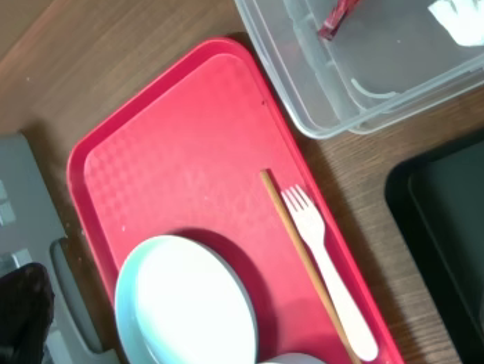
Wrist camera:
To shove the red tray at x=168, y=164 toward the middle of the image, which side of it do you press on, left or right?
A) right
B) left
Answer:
B) left
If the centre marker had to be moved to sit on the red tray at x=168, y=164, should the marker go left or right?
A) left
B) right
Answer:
A) left
